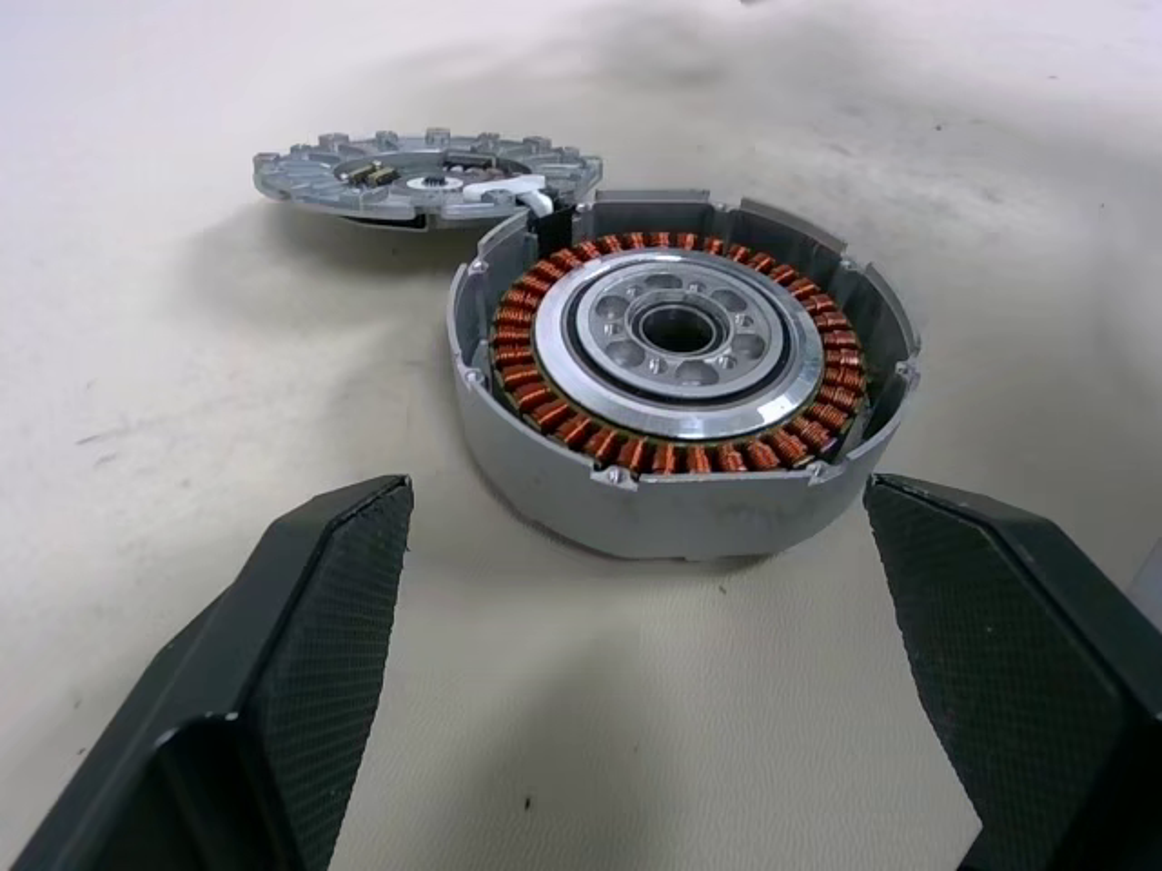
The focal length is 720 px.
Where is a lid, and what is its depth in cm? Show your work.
Pixel: (454, 191)
Edges: (256, 186), (599, 173)
Apparent size = √((599 − 256)² + (186 − 173)²) = 343 px
True size ≈ 8.1 cm
Depth = focal length × true size / apparent size = 720 × 8.1 / 343 = 17.0 cm
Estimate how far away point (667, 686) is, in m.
0.115
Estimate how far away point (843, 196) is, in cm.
22.4
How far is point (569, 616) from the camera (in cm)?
12.3
